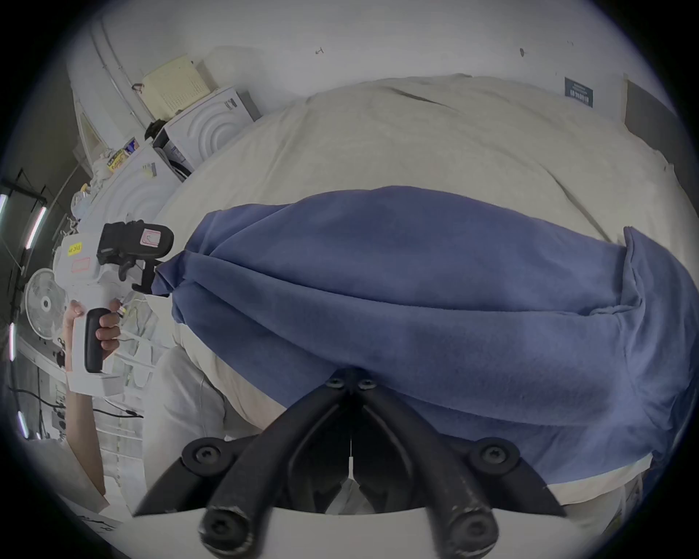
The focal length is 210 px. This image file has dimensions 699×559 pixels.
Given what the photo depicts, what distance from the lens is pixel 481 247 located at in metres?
0.117

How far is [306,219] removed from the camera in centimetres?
16.0

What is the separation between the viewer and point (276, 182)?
26.1 cm

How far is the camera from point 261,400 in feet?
0.474

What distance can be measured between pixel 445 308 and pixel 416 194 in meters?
0.088

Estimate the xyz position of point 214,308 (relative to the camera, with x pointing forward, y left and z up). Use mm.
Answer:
(155, 118, -25)

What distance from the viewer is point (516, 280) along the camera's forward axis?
101 millimetres

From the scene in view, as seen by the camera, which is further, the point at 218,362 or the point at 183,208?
the point at 183,208

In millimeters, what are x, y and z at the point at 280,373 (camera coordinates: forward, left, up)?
(126, 46, -63)

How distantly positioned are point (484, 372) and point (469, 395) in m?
0.015

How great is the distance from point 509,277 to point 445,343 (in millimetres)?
62

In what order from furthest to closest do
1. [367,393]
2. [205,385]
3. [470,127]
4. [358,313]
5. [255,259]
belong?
[205,385] > [470,127] > [255,259] > [358,313] > [367,393]

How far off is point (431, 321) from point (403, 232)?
65 millimetres

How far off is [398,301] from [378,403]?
62 millimetres

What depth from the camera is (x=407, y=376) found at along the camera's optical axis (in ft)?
0.320

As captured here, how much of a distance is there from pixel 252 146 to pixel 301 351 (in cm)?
58.0

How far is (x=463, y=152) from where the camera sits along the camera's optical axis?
18.0cm

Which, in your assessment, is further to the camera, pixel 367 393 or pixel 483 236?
pixel 483 236

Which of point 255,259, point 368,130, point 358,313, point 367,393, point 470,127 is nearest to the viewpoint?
point 367,393

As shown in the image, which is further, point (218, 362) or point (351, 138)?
point (351, 138)

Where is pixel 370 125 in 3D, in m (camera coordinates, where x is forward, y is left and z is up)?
(0.274, -0.033, 0.250)

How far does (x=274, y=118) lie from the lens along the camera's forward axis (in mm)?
648

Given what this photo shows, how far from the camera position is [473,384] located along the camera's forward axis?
0.281ft
